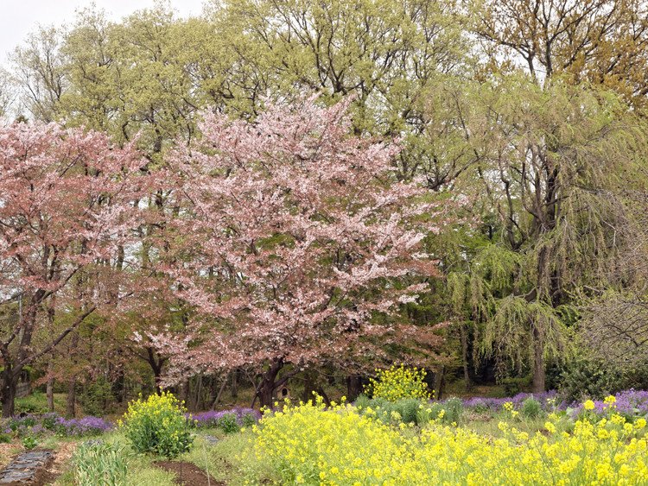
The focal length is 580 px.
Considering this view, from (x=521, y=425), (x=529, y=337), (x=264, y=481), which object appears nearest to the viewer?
(x=264, y=481)

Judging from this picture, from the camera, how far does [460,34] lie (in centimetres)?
1862

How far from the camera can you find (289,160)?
50.2ft

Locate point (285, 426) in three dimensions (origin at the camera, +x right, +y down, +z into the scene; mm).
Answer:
(-487, 2321, 7344)

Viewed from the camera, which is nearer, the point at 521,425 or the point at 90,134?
the point at 521,425

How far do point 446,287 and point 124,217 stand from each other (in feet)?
29.7

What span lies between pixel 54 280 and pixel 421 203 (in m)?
9.71

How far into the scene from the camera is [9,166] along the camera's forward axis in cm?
1455

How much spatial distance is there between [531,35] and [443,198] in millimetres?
9325

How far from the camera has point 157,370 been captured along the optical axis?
59.3 ft

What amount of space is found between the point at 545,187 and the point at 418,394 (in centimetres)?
643

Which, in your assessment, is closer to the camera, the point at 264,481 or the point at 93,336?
the point at 264,481

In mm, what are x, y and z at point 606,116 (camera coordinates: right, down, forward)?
(7229, -3232, 14852)

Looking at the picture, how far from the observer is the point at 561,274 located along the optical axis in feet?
46.8

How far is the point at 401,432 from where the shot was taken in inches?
355

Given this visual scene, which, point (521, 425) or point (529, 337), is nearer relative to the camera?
point (521, 425)

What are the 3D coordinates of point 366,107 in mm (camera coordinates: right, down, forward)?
(1335, -4235, 18094)

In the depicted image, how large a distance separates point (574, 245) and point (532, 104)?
373 cm

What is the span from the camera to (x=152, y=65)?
64.5 ft

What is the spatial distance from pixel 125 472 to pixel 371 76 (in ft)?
45.2

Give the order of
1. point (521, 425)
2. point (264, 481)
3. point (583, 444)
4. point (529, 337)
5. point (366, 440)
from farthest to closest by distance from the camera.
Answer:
point (529, 337) > point (521, 425) > point (264, 481) > point (366, 440) > point (583, 444)

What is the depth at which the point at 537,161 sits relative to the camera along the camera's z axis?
14758 mm

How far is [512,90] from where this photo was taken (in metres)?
15.3
